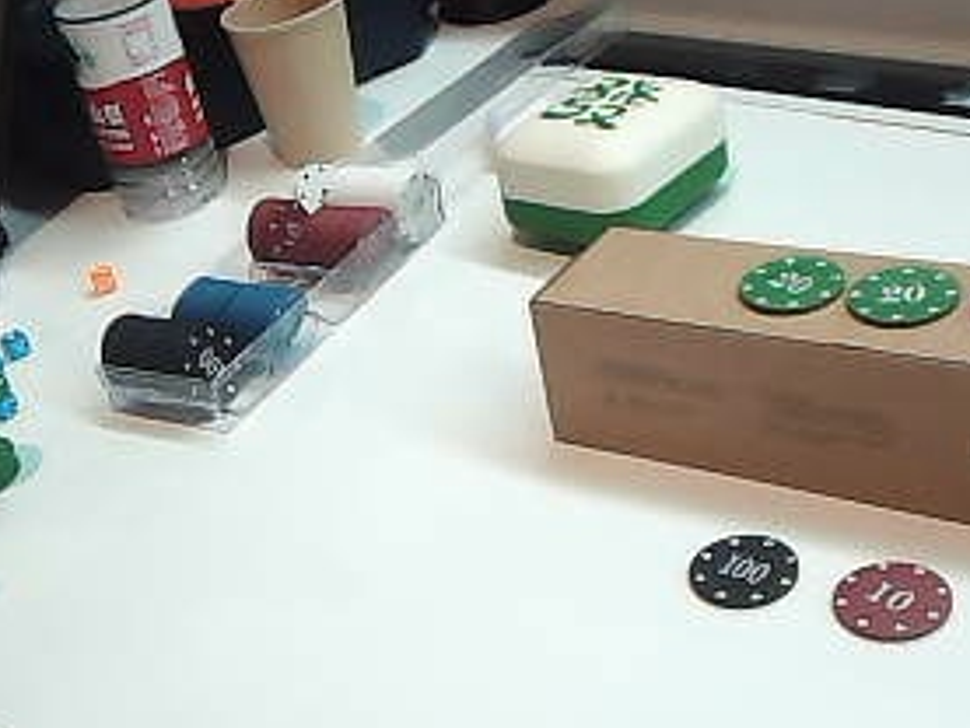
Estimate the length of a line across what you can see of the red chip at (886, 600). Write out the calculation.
Actual span: about 3.7 cm
Endpoints: (835, 600), (950, 600)
Span in pixels = 950 - 835 = 115 px
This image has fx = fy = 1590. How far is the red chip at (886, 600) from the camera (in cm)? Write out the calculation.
Distance = focal length * actual span / span in pixels = 1590 * 3.7 / 115 = 51.2 cm
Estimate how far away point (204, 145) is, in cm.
94.2
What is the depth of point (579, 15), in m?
1.07
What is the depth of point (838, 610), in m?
0.54
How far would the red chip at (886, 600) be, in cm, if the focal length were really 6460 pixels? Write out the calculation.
Distance = focal length * actual span / span in pixels = 6460 * 3.7 / 115 = 207.8 cm
